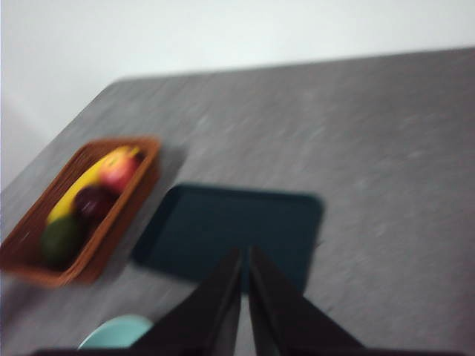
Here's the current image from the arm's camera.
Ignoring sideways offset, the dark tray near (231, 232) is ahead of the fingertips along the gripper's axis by 31.1 centimeters.
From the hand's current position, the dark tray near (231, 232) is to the left.
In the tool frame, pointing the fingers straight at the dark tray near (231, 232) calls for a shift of 1.8 centimeters left and 17.4 centimeters down.
